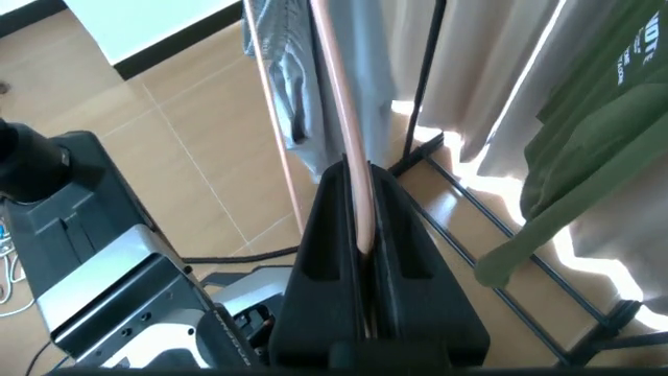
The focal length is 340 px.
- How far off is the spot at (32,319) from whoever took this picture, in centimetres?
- 103.9 centimetres.
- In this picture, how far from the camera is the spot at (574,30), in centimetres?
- 63.4 centimetres.
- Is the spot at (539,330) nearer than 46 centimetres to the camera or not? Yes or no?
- No.
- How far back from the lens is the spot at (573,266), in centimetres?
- 96.5 centimetres.
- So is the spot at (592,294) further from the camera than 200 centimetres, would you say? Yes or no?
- No.
